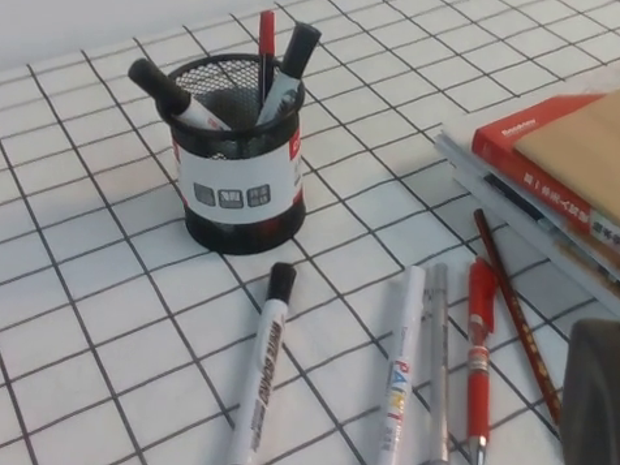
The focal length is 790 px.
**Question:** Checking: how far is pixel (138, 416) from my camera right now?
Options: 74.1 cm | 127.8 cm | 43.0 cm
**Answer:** 43.0 cm

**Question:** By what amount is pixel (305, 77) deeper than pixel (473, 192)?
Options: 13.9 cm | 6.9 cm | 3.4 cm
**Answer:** 13.9 cm

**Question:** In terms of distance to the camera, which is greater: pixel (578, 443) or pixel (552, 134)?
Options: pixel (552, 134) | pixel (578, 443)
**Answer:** pixel (552, 134)

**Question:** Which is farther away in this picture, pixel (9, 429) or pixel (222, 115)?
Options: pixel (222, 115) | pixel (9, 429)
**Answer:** pixel (222, 115)

